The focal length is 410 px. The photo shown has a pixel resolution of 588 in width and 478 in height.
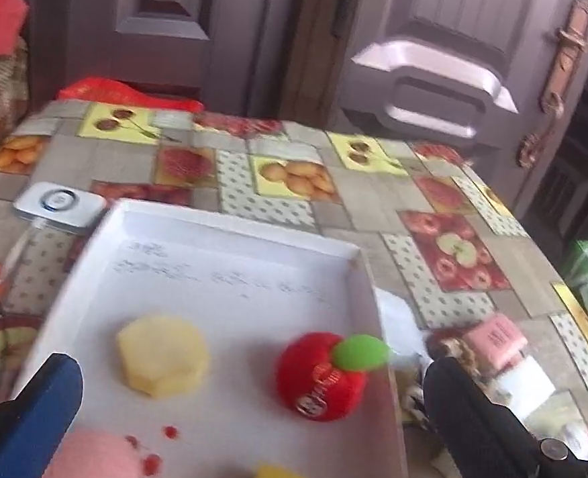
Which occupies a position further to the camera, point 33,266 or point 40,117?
point 40,117

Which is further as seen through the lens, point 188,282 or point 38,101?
point 38,101

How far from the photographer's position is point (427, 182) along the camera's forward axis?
2.223ft

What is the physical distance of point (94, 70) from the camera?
0.816 m

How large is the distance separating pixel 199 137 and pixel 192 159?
68mm

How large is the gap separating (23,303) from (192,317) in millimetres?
154

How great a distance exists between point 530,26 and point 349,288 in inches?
37.51

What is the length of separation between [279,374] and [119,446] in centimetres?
12.7

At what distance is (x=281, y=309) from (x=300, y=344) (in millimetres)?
80

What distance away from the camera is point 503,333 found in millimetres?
391

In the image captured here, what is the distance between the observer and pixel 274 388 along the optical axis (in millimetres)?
309

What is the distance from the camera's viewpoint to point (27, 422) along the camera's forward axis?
0.230 ft

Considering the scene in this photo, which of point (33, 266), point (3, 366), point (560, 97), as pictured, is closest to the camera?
point (3, 366)

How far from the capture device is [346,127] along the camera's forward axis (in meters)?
1.002

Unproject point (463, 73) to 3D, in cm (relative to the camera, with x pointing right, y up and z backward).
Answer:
(44.2, 42.1, -94.0)

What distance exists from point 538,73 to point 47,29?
121.6 centimetres

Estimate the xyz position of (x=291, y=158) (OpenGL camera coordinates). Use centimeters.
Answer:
(-0.3, 12.2, -62.4)

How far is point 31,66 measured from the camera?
24.75 inches

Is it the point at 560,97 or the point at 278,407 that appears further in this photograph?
the point at 560,97

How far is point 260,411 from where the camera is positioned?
0.289 m

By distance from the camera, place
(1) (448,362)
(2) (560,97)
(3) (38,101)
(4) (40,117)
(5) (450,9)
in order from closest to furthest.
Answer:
(1) (448,362) → (4) (40,117) → (3) (38,101) → (5) (450,9) → (2) (560,97)

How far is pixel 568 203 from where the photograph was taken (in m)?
1.695

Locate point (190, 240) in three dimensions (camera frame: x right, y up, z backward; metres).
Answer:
(-0.103, -0.001, -0.405)
